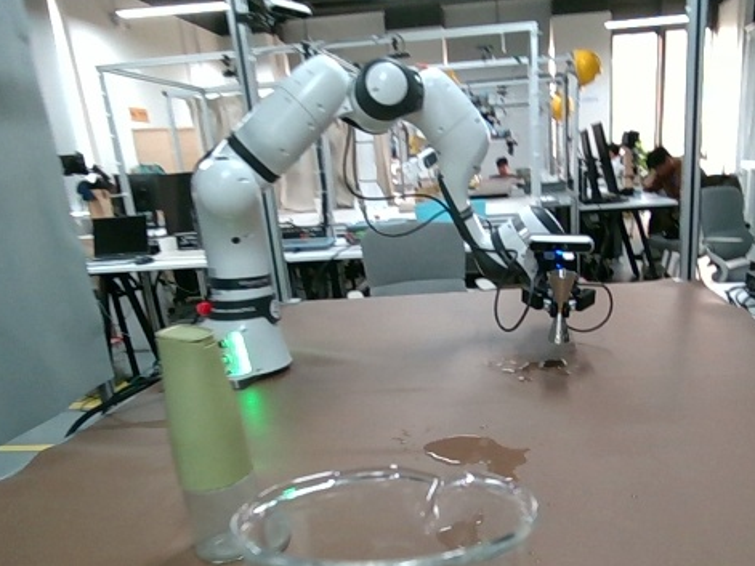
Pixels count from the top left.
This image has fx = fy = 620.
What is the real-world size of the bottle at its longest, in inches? 9.5 inches
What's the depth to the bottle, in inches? 23.0 inches
